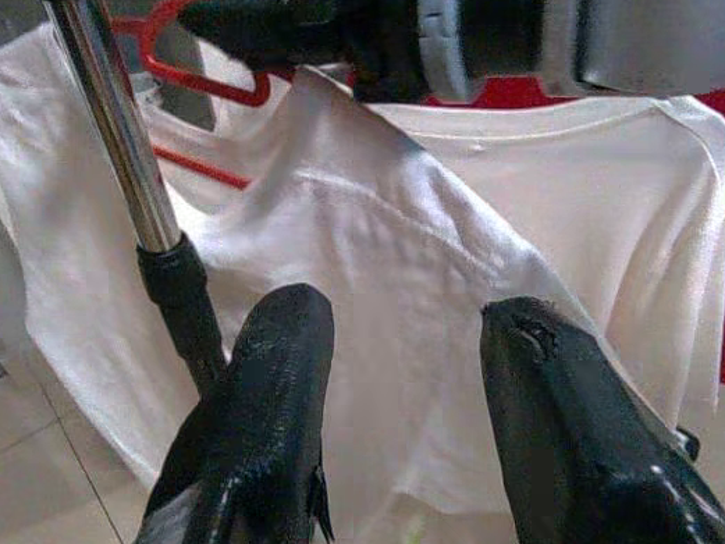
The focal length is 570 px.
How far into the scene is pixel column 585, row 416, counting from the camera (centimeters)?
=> Around 6.4 centimeters
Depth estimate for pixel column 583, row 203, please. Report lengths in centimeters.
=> Around 39.7 centimeters
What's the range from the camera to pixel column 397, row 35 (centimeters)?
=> Around 19.0 centimeters
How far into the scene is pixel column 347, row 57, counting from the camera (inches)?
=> Around 8.4 inches
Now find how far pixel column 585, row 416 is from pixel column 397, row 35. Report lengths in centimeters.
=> Around 16.0 centimeters
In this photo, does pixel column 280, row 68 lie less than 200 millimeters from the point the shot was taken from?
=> No
